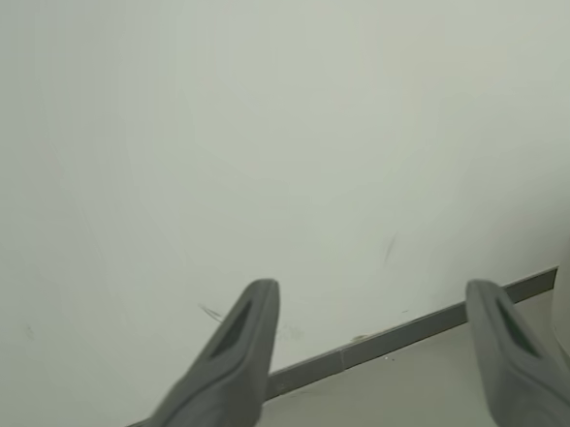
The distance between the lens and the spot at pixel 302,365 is 76 cm.
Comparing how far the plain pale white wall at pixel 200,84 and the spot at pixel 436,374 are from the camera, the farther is the spot at pixel 436,374.
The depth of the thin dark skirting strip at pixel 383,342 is 78 cm.
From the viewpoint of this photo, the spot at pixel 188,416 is 7 cm away.
